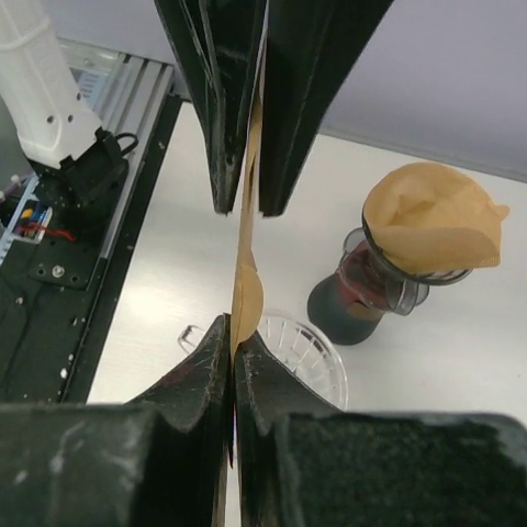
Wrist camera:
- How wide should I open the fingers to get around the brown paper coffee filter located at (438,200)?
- ~11 centimetres.
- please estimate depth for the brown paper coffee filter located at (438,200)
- ~39 centimetres.
